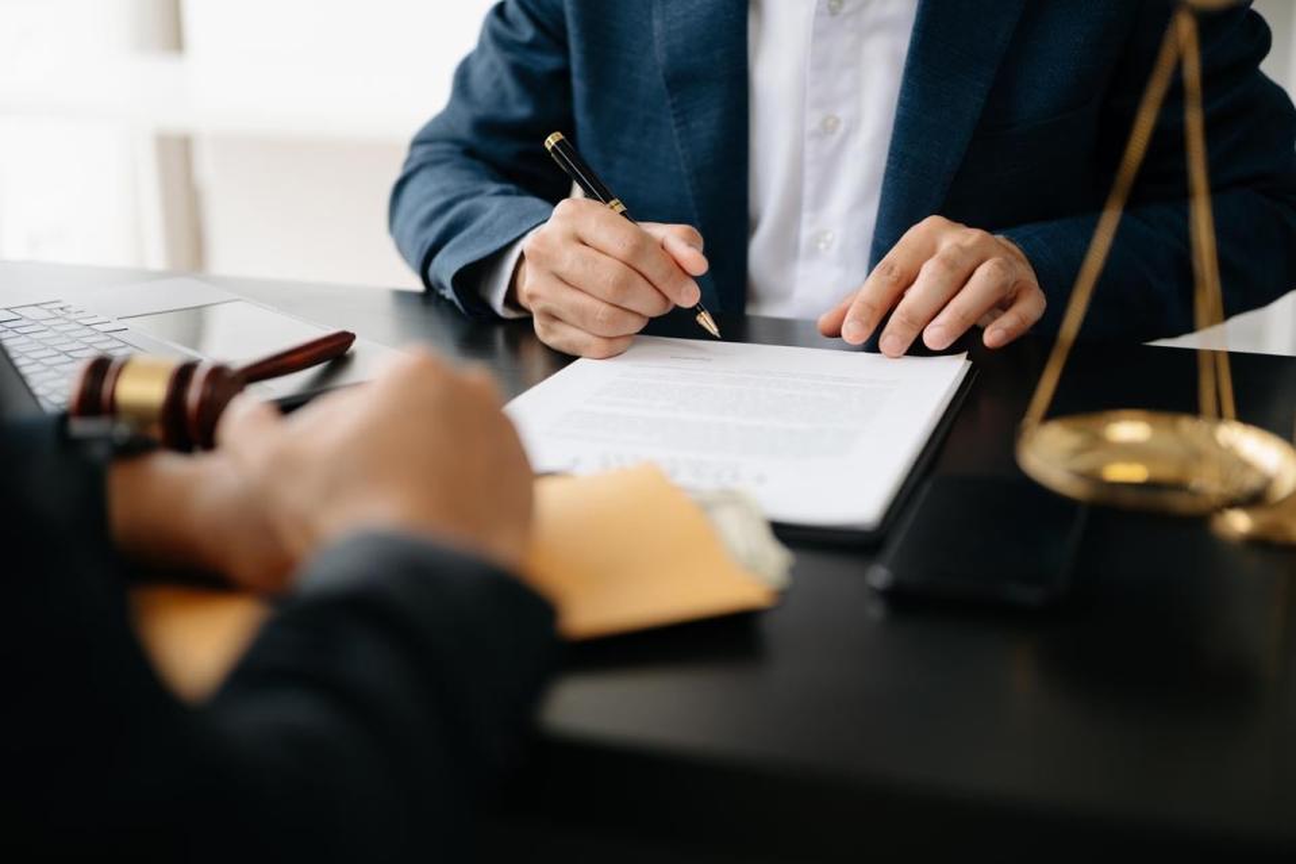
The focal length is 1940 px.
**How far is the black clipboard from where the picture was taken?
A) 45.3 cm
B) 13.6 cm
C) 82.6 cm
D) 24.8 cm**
C

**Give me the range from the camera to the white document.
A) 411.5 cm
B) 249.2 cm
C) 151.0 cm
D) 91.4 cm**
D

